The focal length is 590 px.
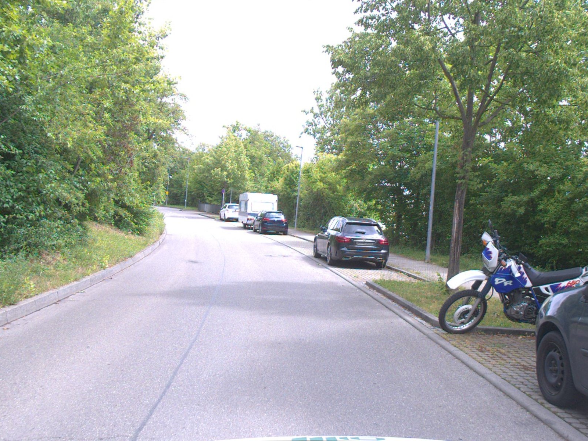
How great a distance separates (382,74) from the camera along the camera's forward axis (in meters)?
11.3

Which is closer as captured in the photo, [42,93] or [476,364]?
[476,364]

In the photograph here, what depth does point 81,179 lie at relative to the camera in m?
13.4

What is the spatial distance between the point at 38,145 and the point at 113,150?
3226 mm

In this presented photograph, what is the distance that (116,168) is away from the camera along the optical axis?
14904mm

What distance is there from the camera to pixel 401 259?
2124 centimetres

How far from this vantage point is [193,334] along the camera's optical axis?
777 centimetres

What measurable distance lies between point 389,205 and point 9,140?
73.6 feet

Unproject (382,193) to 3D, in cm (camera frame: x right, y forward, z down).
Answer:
(408, 2730, -121)

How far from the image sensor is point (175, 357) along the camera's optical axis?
21.7 ft

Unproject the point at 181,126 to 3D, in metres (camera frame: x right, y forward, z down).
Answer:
(-5.07, 26.82, -4.03)

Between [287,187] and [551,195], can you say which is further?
[287,187]

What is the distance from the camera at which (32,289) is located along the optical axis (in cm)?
895

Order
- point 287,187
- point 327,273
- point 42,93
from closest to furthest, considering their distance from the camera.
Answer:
point 42,93 < point 327,273 < point 287,187

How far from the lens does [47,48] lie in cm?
837

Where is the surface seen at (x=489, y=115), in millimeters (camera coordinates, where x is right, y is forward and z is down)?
(3876, 11672, -1990)

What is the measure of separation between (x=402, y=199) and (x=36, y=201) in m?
18.9

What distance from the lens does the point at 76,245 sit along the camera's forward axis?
42.9ft

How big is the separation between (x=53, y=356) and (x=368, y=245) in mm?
11961

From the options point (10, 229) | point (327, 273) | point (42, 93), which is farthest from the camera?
point (327, 273)

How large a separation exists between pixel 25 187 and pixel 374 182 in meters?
19.1

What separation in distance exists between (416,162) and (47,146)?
1671 centimetres

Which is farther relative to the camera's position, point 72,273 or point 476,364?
point 72,273
